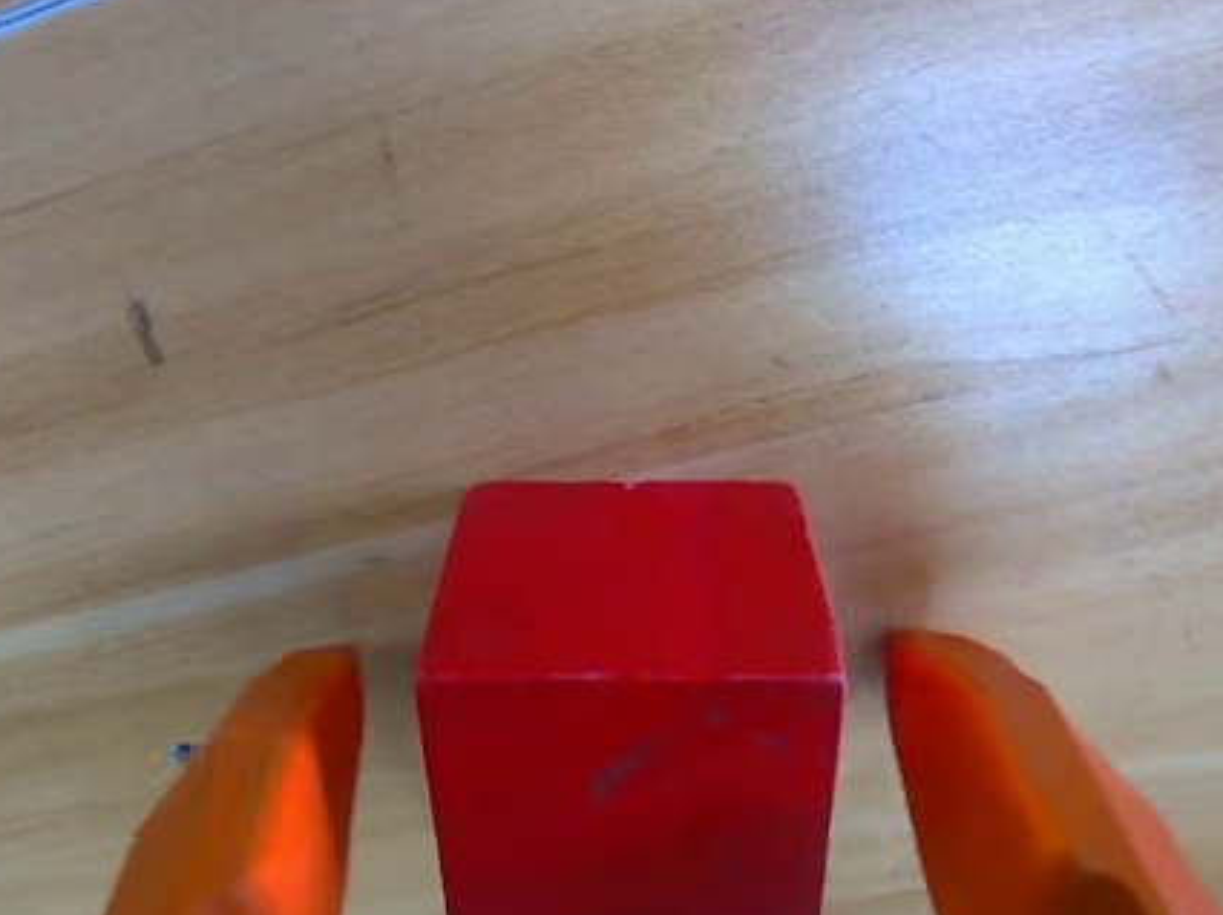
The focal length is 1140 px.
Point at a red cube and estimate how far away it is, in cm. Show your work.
Position in the image: (628, 706)
Edge pixels: (421, 720), (841, 720)
Apparent size = 841 − 421 = 420 px
True size ≈ 3.9 cm
Depth = focal length × true size / apparent size = 1140 × 3.9 / 420 = 10.6 cm
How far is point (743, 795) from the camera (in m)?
0.109
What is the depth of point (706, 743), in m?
0.107
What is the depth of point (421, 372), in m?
0.131
